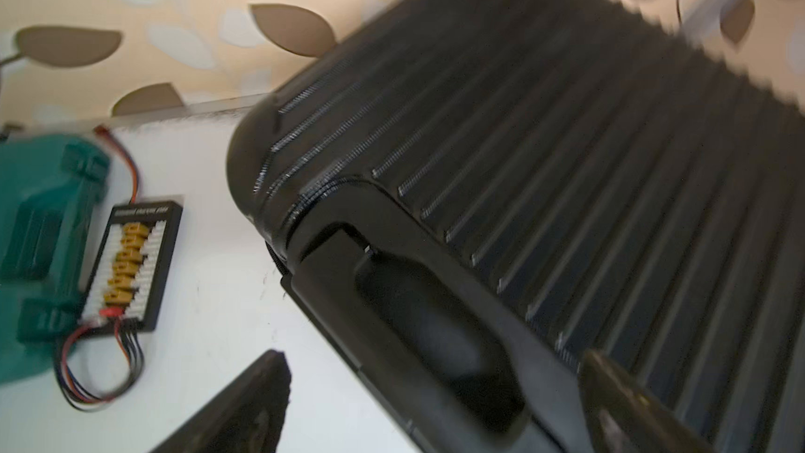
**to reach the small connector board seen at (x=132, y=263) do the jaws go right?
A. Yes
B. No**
B

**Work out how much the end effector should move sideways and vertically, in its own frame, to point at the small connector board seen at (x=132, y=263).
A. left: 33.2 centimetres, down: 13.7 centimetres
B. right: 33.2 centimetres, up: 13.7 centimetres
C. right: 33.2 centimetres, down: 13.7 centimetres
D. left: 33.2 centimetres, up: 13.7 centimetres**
A

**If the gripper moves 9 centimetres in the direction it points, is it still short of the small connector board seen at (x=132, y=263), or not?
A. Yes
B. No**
A

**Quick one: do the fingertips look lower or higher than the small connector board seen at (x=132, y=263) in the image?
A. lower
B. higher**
A

